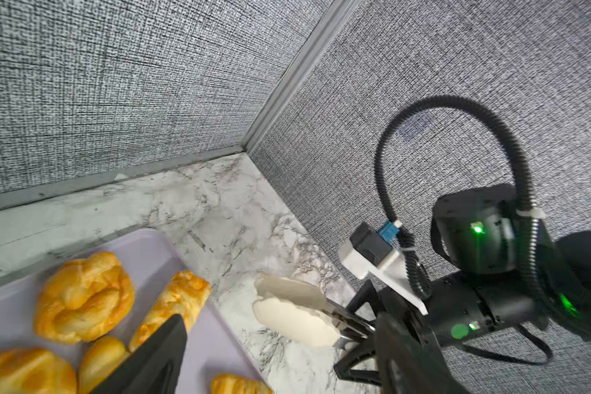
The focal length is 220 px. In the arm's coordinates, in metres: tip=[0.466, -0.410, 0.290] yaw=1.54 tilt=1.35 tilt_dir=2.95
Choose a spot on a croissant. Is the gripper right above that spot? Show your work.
Croissant: at (86, 299)
Going straight down, the gripper lands: below the image
Error right in the image ≈ -0.084 m
Error up in the image ≈ 0.074 m
Image right, in the arm's axes = (cos(yaw), sin(yaw)) = (cos(1.54), sin(1.54)) = (0.031, 1.000)
Image up, in the arm's axes = (-sin(yaw), cos(yaw)) = (-1.000, 0.031)
Move = error right · image right + error up · image up = -0.084 · (0.031, 1.000) + 0.074 · (-1.000, 0.031) = (-0.077, -0.082) m
New position = tip + move = (0.466, -0.410) + (-0.077, -0.082) = (0.389, -0.492) m
Length of the move = √((-0.077)² + (-0.082)²) = 0.112 m
Lined up (within 0.02 m)? 0.112 ≥ 0.02, so no
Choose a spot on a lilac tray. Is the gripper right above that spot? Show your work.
Lilac tray: at (155, 263)
Going straight down, the gripper lands: below the image
Error right in the image ≈ -0.032 m
Error up in the image ≈ 0.155 m
Image right, in the arm's axes = (cos(yaw), sin(yaw)) = (cos(1.54), sin(1.54)) = (0.031, 1.000)
Image up, in the arm's axes = (-sin(yaw), cos(yaw)) = (-1.000, 0.031)
Move = error right · image right + error up · image up = -0.032 · (0.031, 1.000) + 0.155 · (-1.000, 0.031) = (-0.156, -0.027) m
New position = tip + move = (0.466, -0.410) + (-0.156, -0.027) = (0.310, -0.437) m
Length of the move = √((-0.156)² + (-0.027)²) = 0.158 m
Lined up (within 0.02 m)? 0.158 ≥ 0.02, so no
